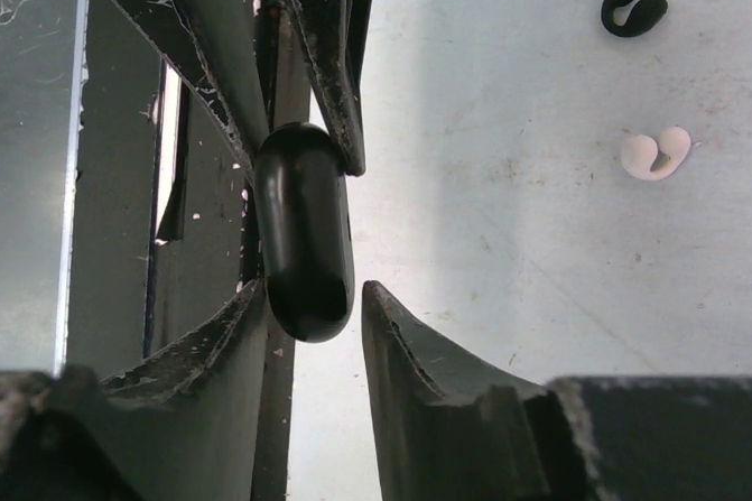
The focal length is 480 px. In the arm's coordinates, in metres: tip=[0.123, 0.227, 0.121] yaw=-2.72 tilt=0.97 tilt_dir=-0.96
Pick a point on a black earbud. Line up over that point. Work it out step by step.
Black earbud: at (648, 11)
Going straight down, the gripper lands at: (312, 291)
Offset right in the picture: about 0.131 m
Offset up in the picture: about 0.121 m
Picture right, in the arm's axes = (cos(yaw), sin(yaw)) = (cos(-2.72), sin(-2.72)) = (-0.912, -0.409)
Picture up, in the arm's axes = (-sin(yaw), cos(yaw)) = (0.409, -0.912)
Move = offset right * picture right + offset up * picture up = 0.131 * (-0.912, -0.409) + 0.121 * (0.409, -0.912) = (-0.070, -0.164) m
New position = tip + move = (0.123, 0.227) + (-0.070, -0.164) = (0.053, 0.063) m
Distance to move = sqrt((-0.070)^2 + (-0.164)^2) = 0.178 m
Lined up already (within 0.02 m)? 0.178 >= 0.02, so no
